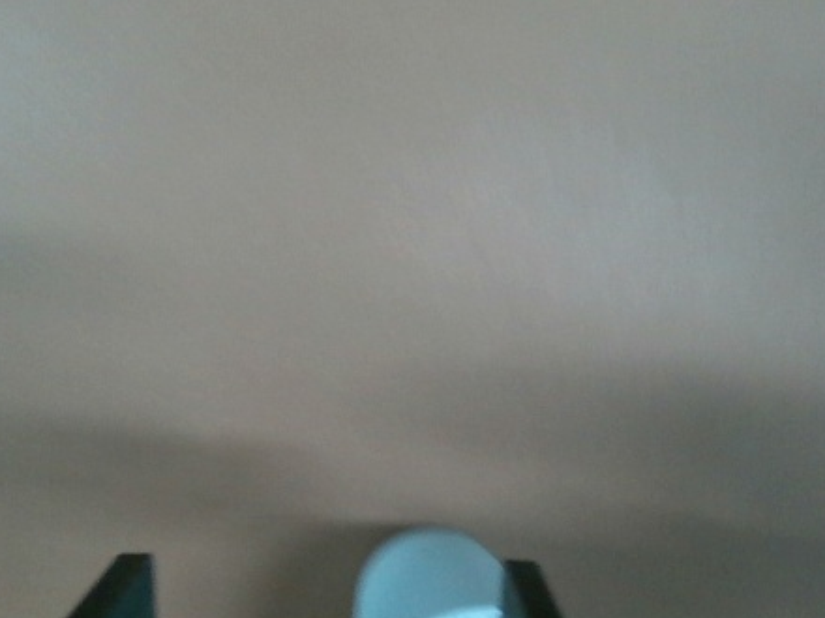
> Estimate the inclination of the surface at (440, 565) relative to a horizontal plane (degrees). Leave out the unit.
85
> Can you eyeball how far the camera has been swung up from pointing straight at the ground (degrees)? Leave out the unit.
11
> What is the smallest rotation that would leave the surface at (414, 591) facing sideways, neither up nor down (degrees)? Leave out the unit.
4
